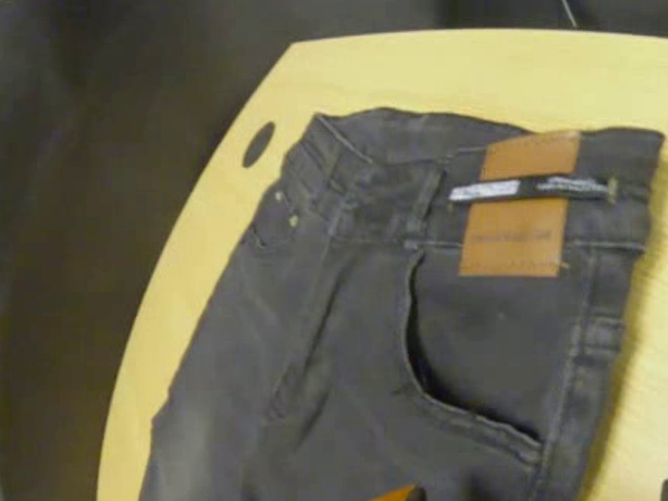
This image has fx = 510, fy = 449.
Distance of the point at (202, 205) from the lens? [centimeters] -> The depth is 55.1 centimeters.
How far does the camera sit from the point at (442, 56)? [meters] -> I'd say 0.303 meters.
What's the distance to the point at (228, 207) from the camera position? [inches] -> Somewhere near 18.7 inches.
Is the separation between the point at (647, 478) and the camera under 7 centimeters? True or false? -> False.
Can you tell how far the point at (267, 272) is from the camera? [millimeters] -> Depth: 321 millimeters.
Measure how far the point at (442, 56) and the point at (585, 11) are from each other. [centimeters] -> Somewhere around 58.1 centimeters.
